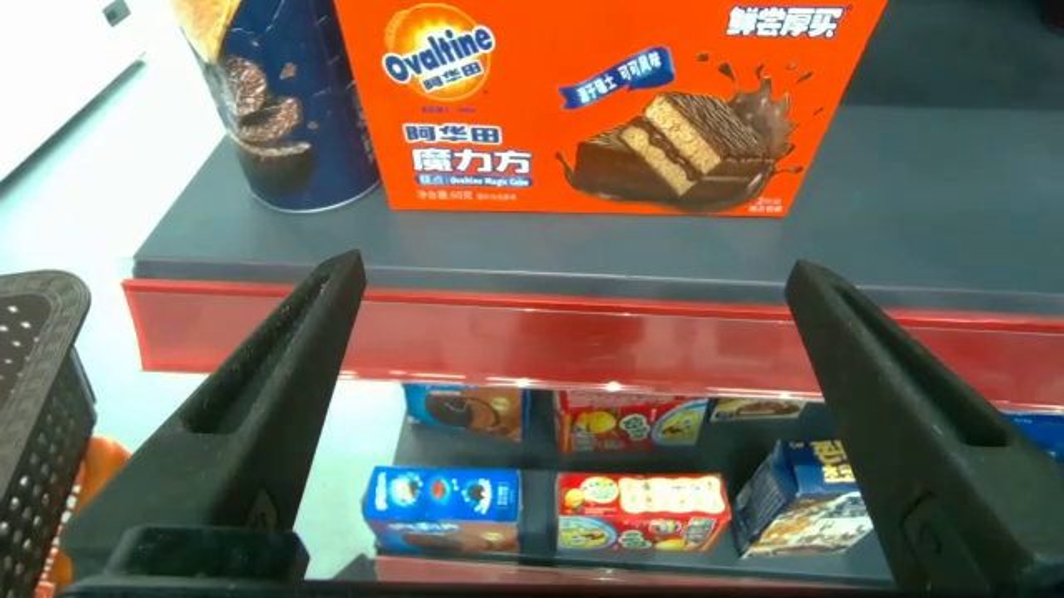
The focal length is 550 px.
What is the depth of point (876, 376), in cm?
9.4
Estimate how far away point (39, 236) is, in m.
1.522
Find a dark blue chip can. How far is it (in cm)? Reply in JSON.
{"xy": [268, 42], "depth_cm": 19.2}
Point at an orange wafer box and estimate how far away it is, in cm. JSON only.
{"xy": [592, 107], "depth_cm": 20.6}
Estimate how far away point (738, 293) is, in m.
0.218
